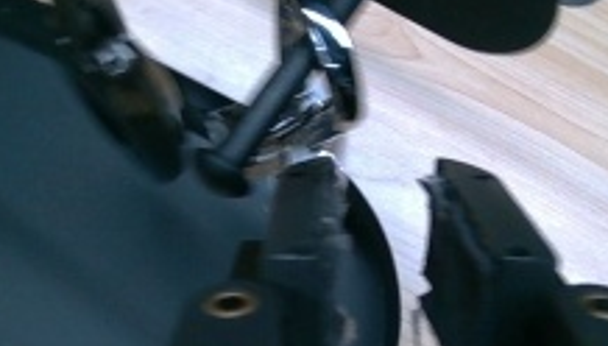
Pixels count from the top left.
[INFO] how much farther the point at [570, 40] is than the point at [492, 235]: 22.3 centimetres.
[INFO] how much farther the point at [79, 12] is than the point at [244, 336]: 7.3 centimetres.
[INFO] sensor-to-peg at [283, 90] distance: 7.7 centimetres.
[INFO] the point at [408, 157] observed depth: 28.1 centimetres.
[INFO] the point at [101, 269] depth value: 25.8 centimetres.
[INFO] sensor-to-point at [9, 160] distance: 27.0 centimetres.
